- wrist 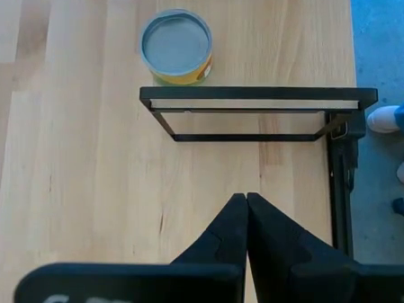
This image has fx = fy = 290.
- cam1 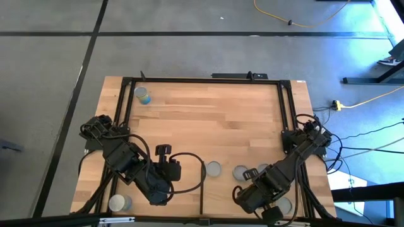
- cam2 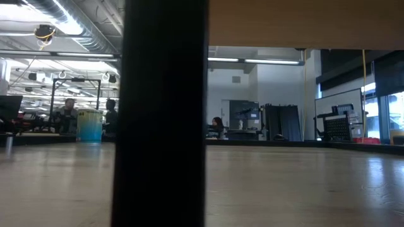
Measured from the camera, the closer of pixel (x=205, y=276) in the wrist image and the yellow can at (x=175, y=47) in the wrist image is pixel (x=205, y=276) in the wrist image.
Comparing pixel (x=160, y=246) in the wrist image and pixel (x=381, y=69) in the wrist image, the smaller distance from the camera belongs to pixel (x=160, y=246) in the wrist image.
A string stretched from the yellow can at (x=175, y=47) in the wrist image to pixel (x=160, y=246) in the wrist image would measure 26.6 centimeters.
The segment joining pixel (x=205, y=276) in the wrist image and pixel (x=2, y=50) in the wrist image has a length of 57.2 centimeters.
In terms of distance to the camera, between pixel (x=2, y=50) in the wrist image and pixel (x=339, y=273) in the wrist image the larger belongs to pixel (x=2, y=50) in the wrist image.
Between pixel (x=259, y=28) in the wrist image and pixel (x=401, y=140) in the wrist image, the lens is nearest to pixel (x=259, y=28) in the wrist image.
